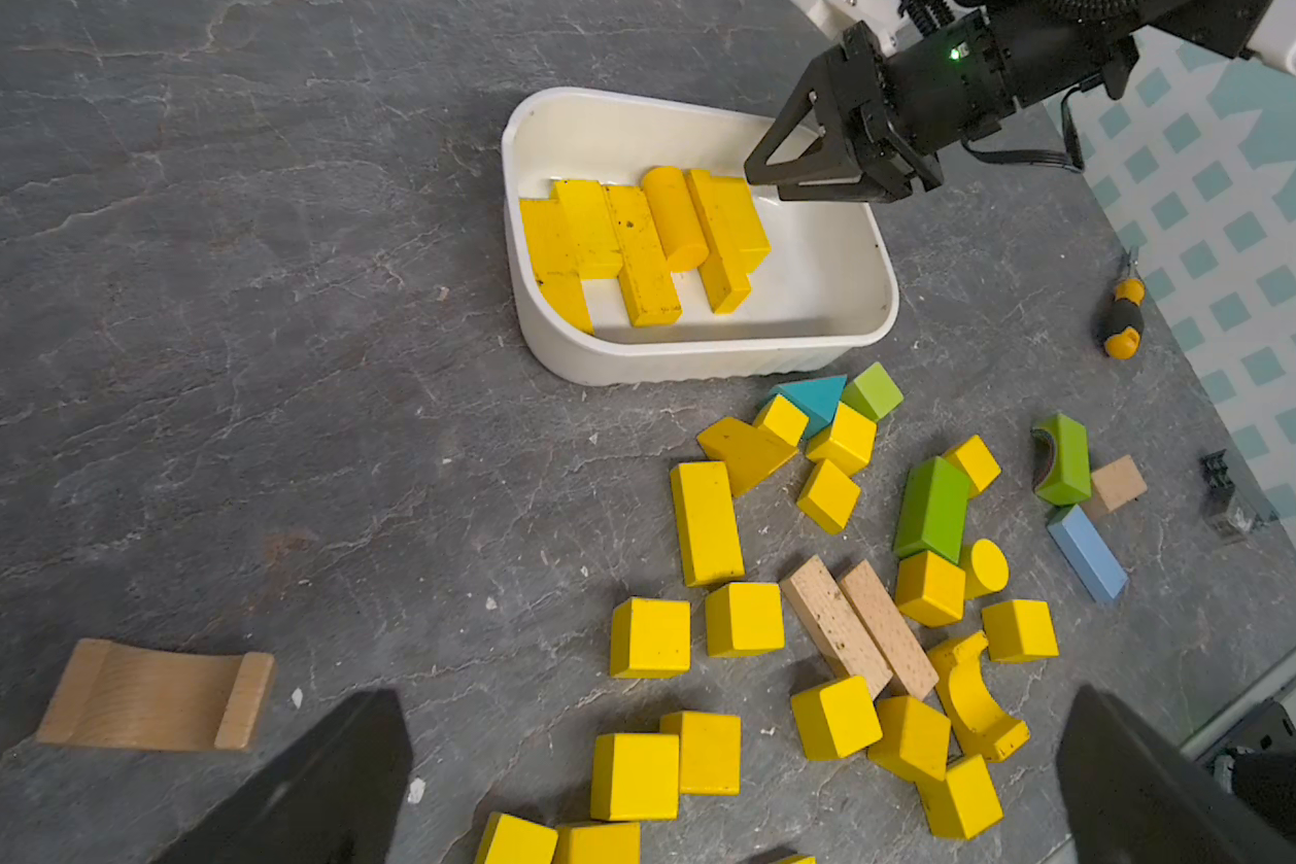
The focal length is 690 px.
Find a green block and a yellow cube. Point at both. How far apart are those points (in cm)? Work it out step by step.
Green block: pixel (934, 492), depth ≈ 43.9 cm
Yellow cube: pixel (515, 853), depth ≈ 26.5 cm
Offset across the image ≈ 23.4 cm
Depth offset = 43.9 - 26.5 = 17.4 cm
Total distance = √(offset across the image² + depth offset²) = √(23.4² + 17.4²) = 29.2 cm
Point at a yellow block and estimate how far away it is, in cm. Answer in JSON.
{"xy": [701, 487], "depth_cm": 38.2}
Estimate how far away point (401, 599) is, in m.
0.307
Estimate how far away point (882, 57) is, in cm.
38.0
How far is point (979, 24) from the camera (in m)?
0.356
